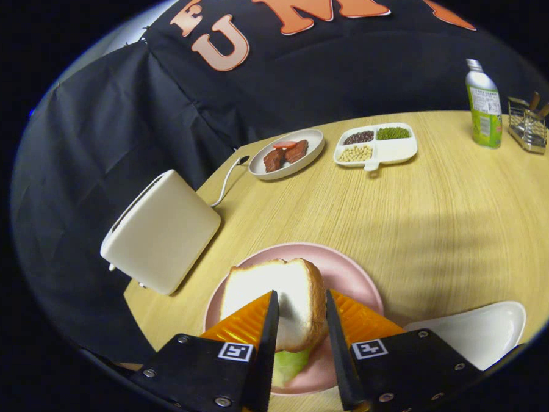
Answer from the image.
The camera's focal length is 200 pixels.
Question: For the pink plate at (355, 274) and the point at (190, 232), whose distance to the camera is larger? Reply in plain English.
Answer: The point at (190, 232) is deeper.

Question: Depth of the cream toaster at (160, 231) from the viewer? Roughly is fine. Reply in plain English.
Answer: Looks like 30 cm.

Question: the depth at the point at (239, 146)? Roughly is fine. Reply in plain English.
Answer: That's 109 cm.

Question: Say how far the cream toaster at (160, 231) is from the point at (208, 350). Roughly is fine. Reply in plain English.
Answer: About 29 cm apart.

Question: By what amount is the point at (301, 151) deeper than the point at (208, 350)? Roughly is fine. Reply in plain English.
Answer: by 39 cm

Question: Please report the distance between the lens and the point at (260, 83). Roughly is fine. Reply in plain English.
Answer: 68 cm from the camera.

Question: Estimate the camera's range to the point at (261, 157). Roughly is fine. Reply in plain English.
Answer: Roughly 55 cm.

